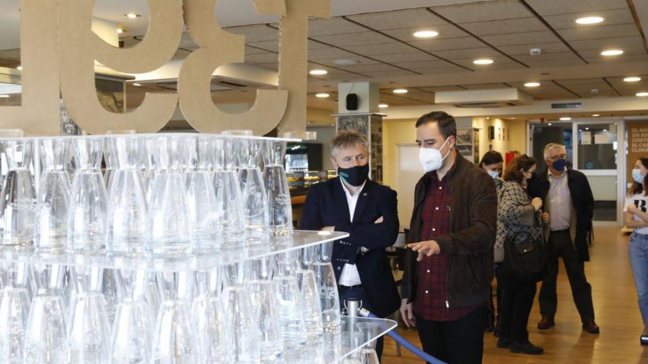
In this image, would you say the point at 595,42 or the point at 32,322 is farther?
the point at 595,42

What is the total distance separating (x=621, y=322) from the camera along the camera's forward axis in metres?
6.96

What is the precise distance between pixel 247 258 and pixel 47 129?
0.80m

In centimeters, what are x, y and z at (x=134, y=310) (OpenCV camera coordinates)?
(-43, 29, 159)

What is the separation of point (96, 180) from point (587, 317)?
19.3ft

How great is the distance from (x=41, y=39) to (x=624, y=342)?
576 centimetres

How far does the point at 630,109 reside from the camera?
14.6 metres

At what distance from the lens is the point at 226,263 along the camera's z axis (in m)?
1.54

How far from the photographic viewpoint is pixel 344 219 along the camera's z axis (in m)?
3.43

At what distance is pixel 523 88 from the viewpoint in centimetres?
1248

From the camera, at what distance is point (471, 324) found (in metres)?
3.33

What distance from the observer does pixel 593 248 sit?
13109mm

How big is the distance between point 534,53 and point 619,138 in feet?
35.3

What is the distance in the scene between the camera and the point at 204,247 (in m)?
1.64

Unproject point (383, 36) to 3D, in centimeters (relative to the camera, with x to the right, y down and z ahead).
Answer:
(59, -144, 690)

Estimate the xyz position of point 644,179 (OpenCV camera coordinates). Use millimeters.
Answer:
(2742, -23, 5957)

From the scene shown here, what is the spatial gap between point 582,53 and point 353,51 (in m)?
2.78

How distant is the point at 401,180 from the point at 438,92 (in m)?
5.22

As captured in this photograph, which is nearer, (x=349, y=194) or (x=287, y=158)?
(x=349, y=194)

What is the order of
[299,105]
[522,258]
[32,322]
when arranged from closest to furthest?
1. [32,322]
2. [299,105]
3. [522,258]

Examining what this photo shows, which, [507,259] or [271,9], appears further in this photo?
[507,259]

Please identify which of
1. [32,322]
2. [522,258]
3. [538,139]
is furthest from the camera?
[538,139]

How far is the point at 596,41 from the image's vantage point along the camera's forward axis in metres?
7.41
